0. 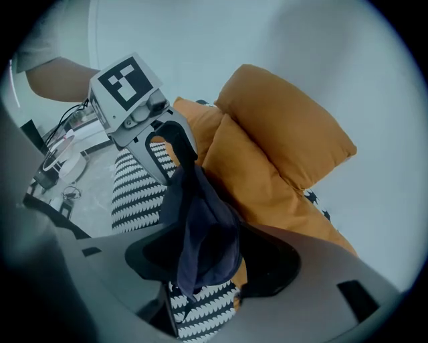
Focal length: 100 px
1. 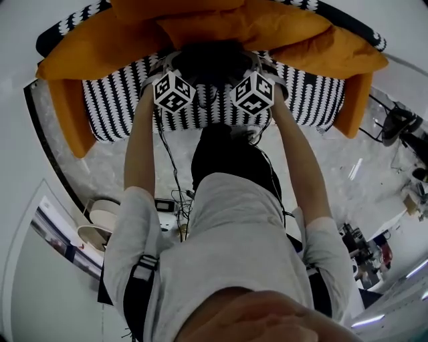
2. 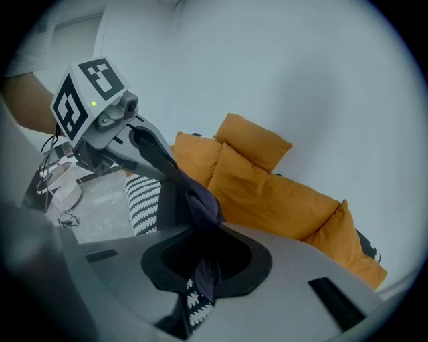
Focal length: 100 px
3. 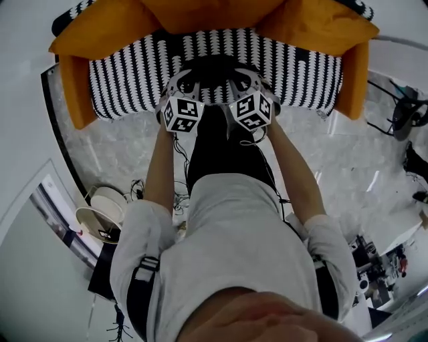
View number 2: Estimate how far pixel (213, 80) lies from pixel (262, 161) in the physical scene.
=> 25.7 inches
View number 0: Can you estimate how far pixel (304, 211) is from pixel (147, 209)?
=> 19.8 inches
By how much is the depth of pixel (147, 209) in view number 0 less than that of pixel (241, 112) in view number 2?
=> 5.2 inches
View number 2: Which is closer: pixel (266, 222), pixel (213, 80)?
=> pixel (266, 222)
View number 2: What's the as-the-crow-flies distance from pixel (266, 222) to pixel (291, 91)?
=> 21.0 inches
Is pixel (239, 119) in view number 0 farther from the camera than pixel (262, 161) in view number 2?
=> no
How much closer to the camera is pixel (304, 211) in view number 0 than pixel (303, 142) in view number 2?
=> 8.1 inches
